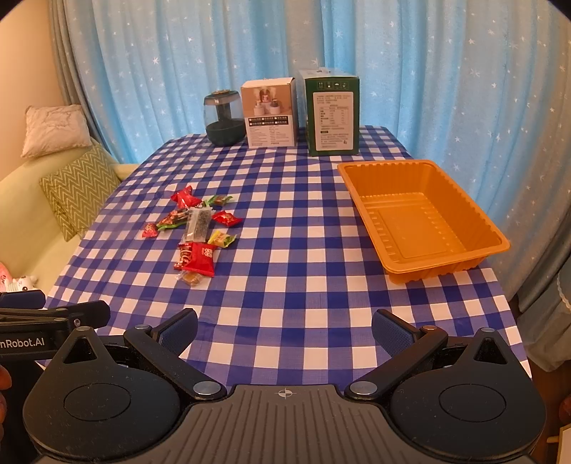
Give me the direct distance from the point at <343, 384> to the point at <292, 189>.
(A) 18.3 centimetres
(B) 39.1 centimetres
(B) 39.1 centimetres
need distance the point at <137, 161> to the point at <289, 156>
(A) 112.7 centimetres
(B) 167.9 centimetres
(A) 112.7 centimetres
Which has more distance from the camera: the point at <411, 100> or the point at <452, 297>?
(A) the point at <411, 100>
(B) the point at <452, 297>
(A) the point at <411, 100>
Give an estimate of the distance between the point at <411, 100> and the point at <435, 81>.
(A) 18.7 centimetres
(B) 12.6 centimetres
(B) 12.6 centimetres
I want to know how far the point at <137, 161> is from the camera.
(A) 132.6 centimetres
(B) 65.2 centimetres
(A) 132.6 centimetres
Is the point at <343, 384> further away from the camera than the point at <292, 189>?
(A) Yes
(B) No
(B) No
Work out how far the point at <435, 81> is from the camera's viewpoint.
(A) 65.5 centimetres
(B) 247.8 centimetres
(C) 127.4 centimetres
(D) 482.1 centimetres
(A) 65.5 centimetres
